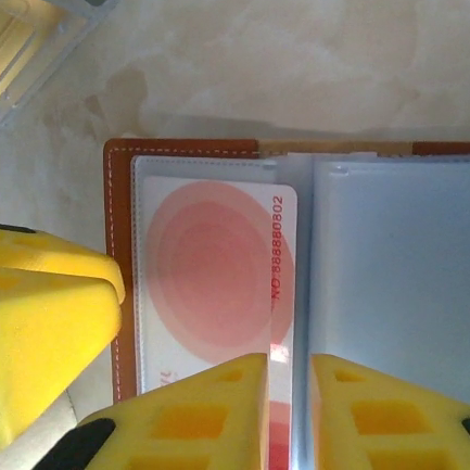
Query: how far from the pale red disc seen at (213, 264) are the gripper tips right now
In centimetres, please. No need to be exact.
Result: Roughly 4 cm.
